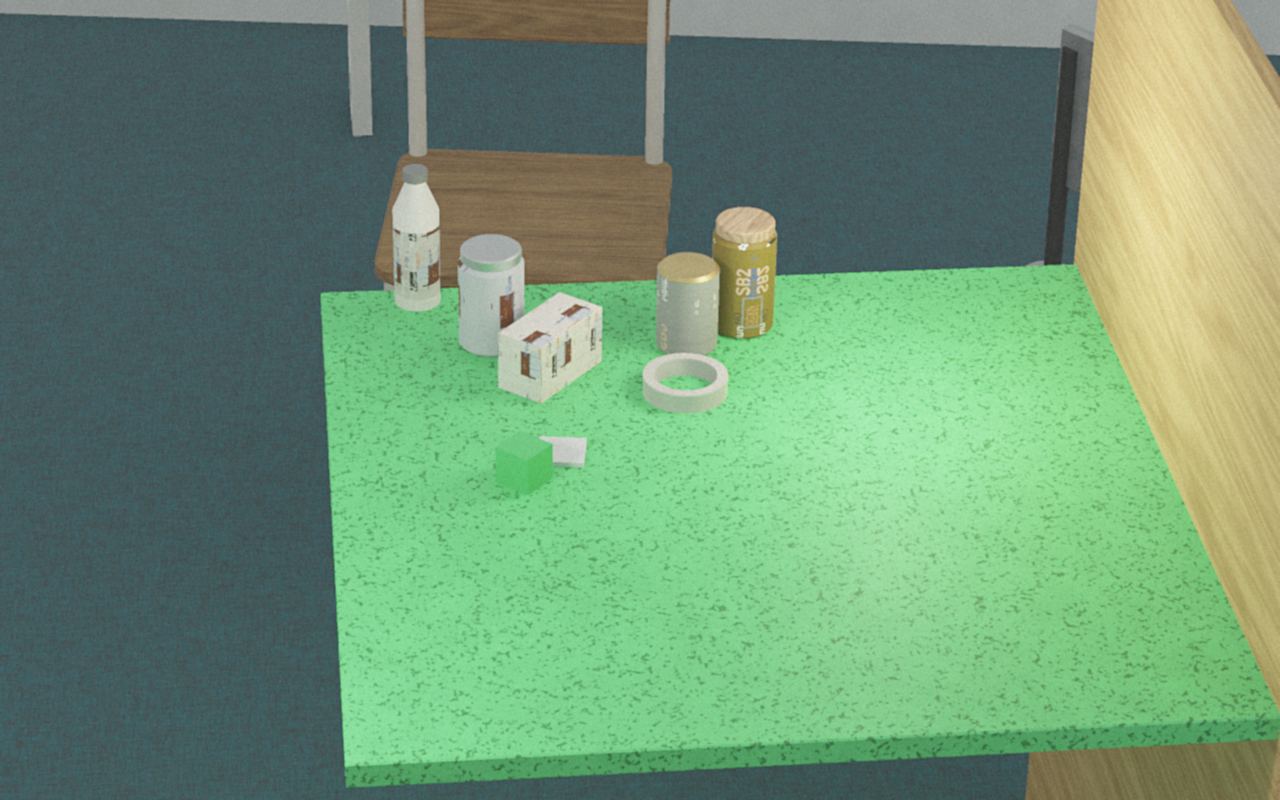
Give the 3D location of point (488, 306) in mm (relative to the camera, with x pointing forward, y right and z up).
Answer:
(4045, -180, 111)

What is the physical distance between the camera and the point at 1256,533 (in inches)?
139.47

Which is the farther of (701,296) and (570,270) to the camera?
(570,270)

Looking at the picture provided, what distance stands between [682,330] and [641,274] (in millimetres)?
1076

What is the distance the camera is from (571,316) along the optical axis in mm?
4023

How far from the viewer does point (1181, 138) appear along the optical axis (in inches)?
148.70

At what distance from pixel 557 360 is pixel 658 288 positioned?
0.537ft

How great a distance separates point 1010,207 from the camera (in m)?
6.348

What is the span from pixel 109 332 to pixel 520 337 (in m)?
2.066

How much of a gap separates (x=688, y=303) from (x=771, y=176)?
2.423 meters

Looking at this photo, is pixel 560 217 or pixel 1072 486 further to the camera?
pixel 560 217

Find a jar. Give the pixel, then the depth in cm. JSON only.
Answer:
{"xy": [489, 291], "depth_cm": 403.4}

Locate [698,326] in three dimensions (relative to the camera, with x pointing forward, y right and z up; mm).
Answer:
(4066, 70, 88)

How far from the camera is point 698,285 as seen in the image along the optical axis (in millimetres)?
4037

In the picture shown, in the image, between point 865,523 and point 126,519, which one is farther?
point 126,519

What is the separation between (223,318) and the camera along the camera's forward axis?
593.9cm

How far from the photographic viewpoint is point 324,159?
647.7 centimetres

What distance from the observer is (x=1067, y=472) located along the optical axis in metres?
3.881
